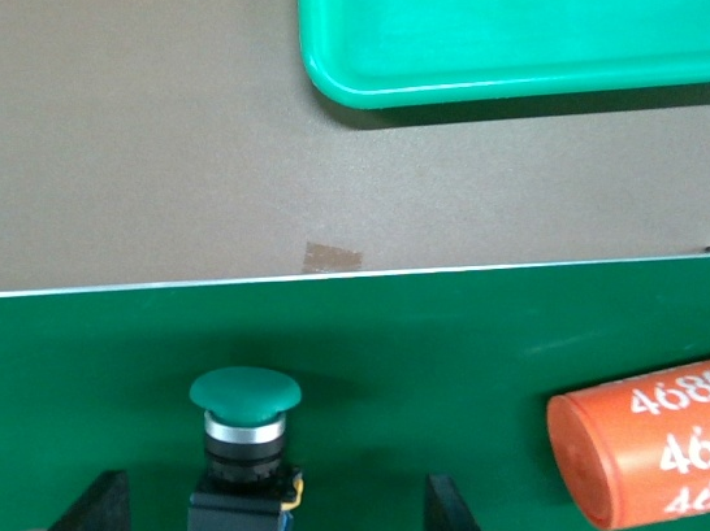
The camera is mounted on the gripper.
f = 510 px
* **shift to point the fingers at the green tray at 379,48:** 4.4 cm right, 17.5 cm up
* **Euclidean distance to the green-capped button from fingertips:** 3.4 cm
* **tool-frame move to the orange cylinder:** 11.7 cm right, 1.4 cm up, 0.1 cm back
